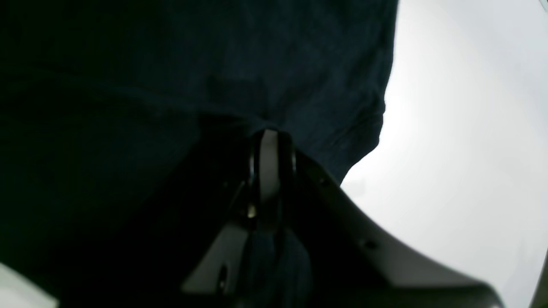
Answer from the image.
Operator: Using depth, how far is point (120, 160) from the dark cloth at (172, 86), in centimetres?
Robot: 4.2
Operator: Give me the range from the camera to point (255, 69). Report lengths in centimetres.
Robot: 13.0
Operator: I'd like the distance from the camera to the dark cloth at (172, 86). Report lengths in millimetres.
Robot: 114
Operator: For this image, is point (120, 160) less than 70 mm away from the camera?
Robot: no
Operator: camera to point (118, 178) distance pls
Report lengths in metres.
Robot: 0.106
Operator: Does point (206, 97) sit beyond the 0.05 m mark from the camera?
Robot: yes
